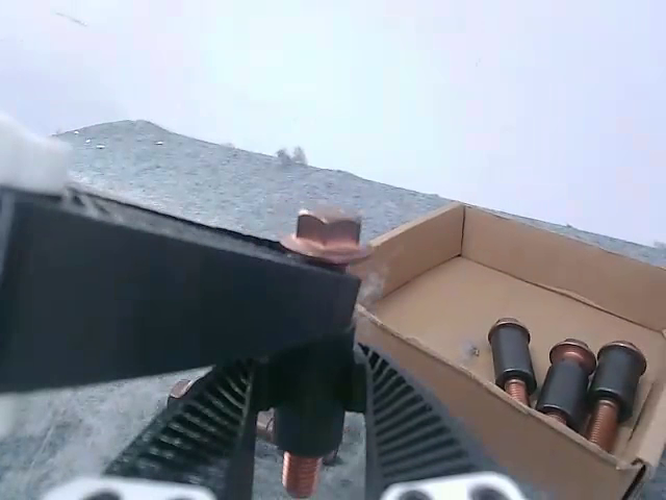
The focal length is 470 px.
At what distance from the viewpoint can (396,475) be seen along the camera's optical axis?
0.255 feet

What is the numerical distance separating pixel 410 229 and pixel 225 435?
0.713ft

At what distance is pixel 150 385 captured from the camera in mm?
215

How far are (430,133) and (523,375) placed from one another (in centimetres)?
29.9

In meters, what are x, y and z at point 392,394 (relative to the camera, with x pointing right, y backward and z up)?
(0.010, -0.097, -0.029)

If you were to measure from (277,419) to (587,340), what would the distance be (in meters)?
0.218

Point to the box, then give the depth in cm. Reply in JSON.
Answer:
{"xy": [490, 411], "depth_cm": 18.0}

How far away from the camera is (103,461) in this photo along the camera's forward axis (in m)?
0.178

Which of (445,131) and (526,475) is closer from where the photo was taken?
(526,475)

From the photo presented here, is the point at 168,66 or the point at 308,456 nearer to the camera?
the point at 308,456

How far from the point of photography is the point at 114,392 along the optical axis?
210 mm

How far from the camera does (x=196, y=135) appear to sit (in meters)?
0.626

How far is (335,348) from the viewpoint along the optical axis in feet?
0.348

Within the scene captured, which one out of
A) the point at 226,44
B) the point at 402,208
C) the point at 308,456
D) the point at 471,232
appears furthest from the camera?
the point at 226,44

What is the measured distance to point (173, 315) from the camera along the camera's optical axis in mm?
67

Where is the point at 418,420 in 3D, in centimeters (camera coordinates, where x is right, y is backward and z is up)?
(1.4, -8.9, -3.2)

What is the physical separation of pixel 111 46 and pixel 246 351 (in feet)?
2.298

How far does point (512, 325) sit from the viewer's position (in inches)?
9.74

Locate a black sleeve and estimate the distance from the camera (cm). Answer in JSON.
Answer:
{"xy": [307, 400], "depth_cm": 10.8}
